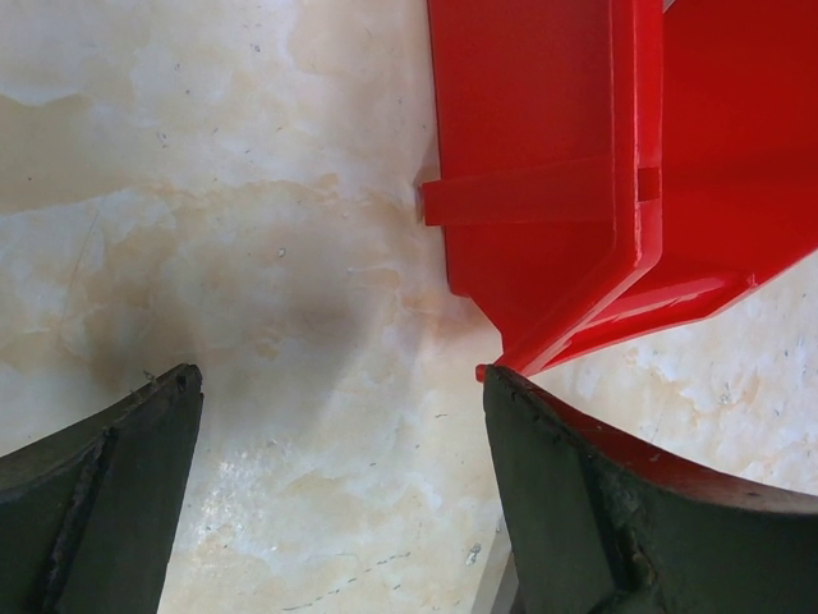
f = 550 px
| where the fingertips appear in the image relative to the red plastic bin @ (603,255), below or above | below |
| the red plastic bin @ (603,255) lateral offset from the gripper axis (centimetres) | 6.3 to the right |
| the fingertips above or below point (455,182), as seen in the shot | below |
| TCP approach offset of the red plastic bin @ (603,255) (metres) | 0.012 |
